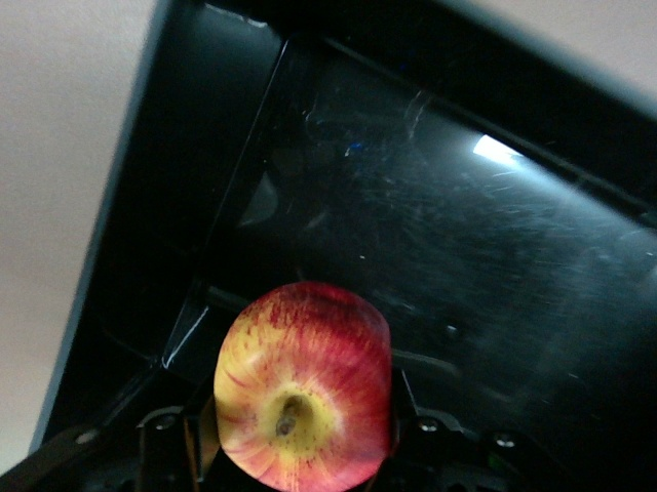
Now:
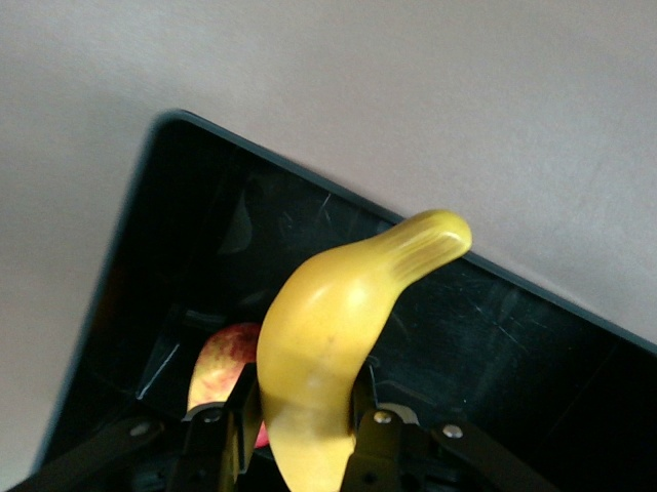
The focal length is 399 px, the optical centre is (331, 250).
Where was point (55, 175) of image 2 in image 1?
[53, 83]
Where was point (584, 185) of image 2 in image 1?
out of view
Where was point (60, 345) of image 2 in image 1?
[69, 303]
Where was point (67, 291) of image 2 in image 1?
[74, 236]
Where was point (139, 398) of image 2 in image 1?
[165, 364]
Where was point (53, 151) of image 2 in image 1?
[48, 49]
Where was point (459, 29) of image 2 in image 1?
out of view
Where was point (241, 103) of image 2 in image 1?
out of view
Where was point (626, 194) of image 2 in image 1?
out of view
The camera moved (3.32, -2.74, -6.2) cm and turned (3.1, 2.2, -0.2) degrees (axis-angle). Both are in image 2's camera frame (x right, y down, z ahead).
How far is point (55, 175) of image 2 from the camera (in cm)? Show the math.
In image 1: (53, 83)
Lens distortion: small
Corrected for the turn = (53, 83) rotated by (-3.1, -2.2, 0.2) degrees = (36, 103)
Disparity in y = 103 − 175 = -72 px
Pixels from centre = 103 − 250 = -147 px
Depth = (focal length × move down − pixels from centre × move ahead) / disparity = (399 × (-2.74) − (-147) × (-6.2)) / (-72) = (-1093.26 − 911.4) / (-72) = -2004.66 / (-72) = 27.8 cm
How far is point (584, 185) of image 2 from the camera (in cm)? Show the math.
In image 1: out of view, so can't triangulate
Estimated depth ≈ 25.6 cm
